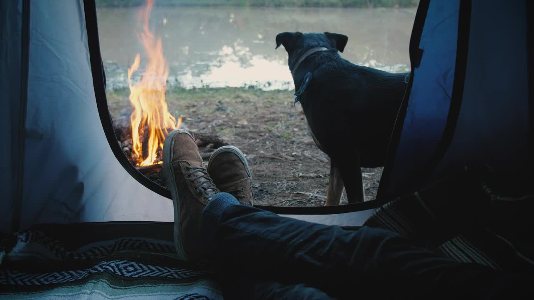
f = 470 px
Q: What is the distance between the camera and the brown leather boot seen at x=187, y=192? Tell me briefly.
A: Roughly 98.0 cm.
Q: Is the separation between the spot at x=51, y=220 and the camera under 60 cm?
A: no
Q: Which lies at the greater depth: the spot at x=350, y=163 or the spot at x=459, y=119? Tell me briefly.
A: The spot at x=350, y=163, I'd say.
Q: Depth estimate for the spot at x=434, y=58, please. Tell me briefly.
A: About 94.2 cm from the camera.
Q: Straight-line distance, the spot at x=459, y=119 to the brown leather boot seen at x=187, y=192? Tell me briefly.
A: That's roughly 57.6 cm.
